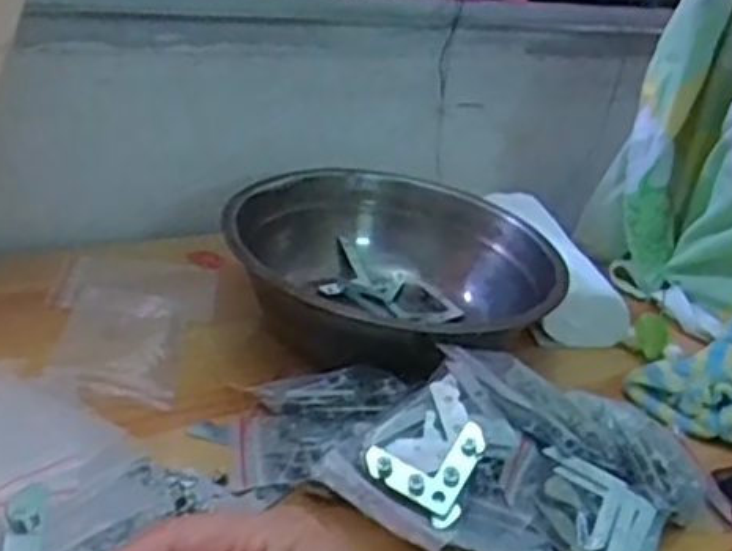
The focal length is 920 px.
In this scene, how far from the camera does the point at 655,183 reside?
0.710 metres

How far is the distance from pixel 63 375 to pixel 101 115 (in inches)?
8.80

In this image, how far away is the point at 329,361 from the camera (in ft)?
1.813

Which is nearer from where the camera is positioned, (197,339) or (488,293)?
(197,339)

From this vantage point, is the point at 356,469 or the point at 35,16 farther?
the point at 35,16

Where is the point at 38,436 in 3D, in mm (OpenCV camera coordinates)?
(-154, 76, 437)

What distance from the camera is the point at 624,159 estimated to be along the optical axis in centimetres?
69.3

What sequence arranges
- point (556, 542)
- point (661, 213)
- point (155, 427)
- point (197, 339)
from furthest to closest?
point (661, 213), point (197, 339), point (155, 427), point (556, 542)

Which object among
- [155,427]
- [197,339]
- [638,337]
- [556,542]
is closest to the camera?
[556,542]

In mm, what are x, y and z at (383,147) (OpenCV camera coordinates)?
(15, -108, 769)

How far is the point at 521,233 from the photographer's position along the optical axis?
24.96 inches

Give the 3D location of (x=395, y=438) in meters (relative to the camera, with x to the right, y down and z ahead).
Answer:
(0.015, 0.079, 0.448)

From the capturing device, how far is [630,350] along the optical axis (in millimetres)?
632

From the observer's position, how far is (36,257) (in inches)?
24.62

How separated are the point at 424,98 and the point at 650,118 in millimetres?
186

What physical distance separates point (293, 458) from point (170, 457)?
2.44 inches

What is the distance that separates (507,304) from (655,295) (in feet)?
0.530

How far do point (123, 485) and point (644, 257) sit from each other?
45.4 cm

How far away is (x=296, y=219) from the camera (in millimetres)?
640

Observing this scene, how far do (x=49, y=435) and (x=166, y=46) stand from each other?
296 millimetres

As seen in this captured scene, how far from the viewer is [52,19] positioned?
594mm

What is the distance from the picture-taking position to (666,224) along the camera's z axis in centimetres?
73.2

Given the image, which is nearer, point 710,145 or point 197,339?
point 197,339
